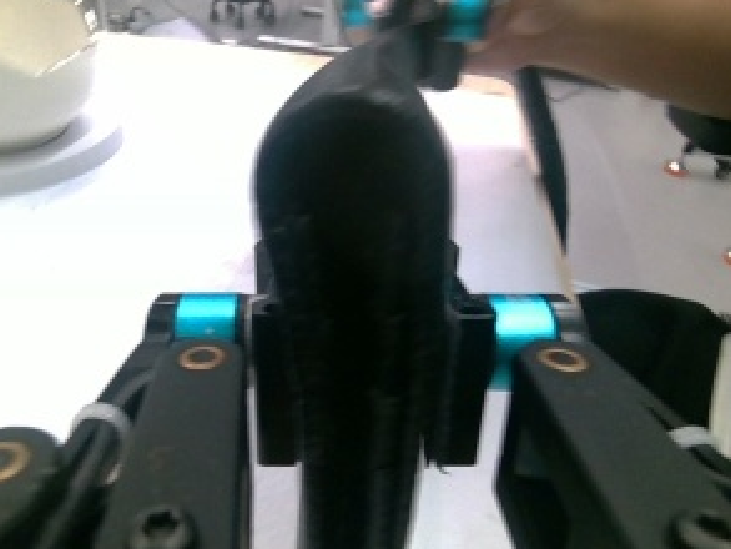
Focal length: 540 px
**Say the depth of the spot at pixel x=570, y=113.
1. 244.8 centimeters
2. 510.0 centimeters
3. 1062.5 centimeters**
1.

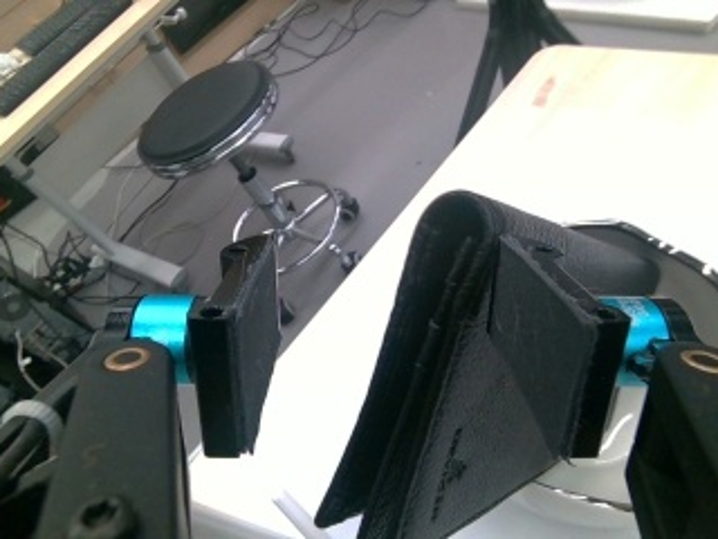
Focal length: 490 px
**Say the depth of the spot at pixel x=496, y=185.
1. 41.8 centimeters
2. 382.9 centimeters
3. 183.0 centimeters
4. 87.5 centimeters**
1.

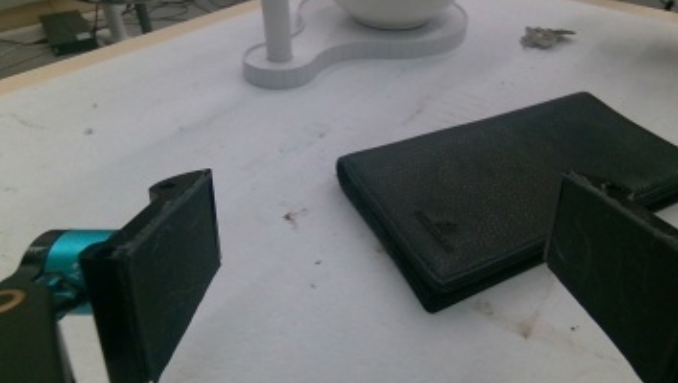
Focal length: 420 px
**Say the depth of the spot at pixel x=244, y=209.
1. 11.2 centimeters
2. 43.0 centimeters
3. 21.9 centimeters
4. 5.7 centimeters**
3.

